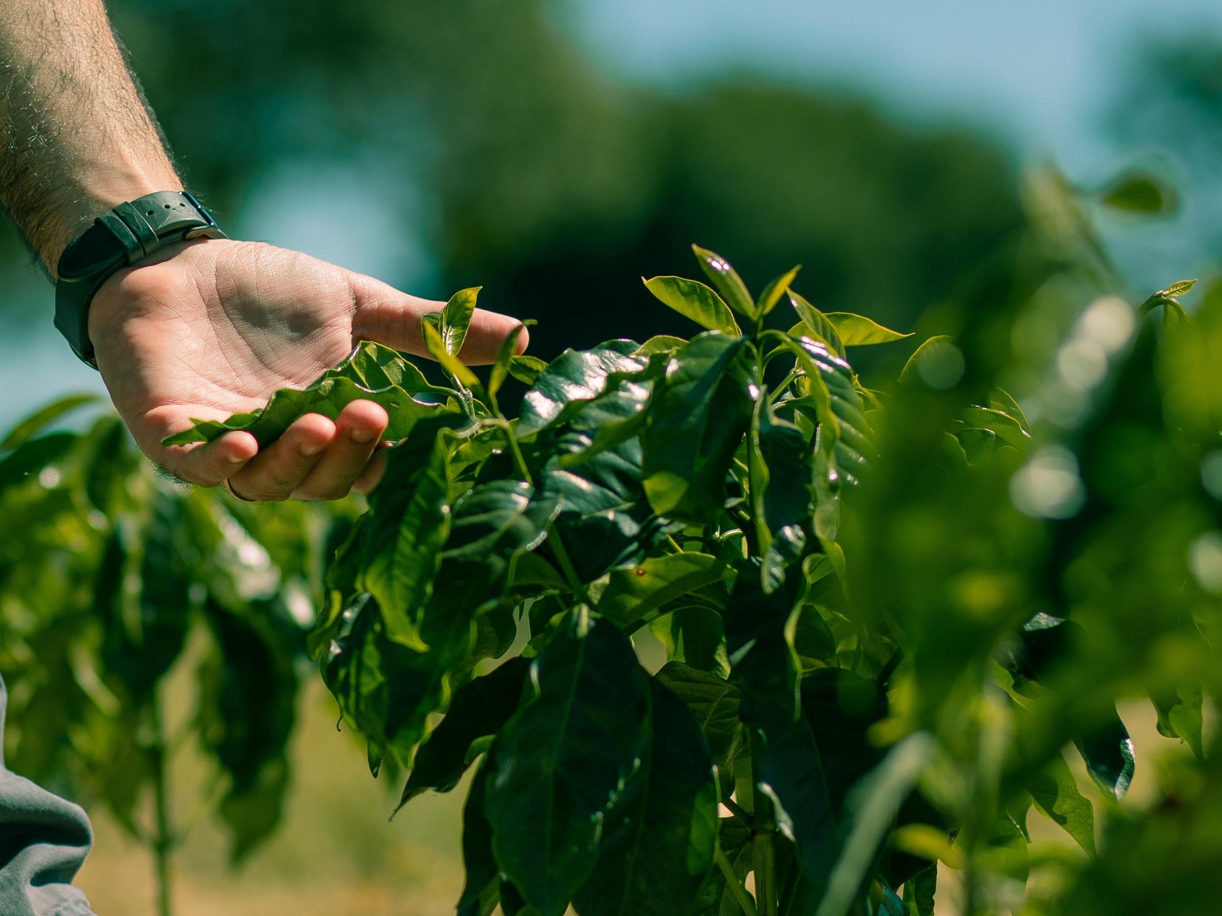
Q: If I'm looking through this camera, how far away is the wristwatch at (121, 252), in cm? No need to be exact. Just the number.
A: 68
